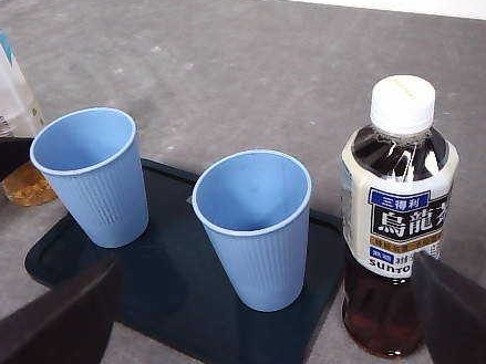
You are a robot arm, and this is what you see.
### How much is the width of the cups? Answer in metres. Just the number.
0.077

### Need the cups's length. Answer in metres. Just the number.
0.124

### The tray is how far from the camera? Answer in metres. Just the number.
0.398

### How far from the camera would you say the cups is? Answer in metres. Just the number.
0.377

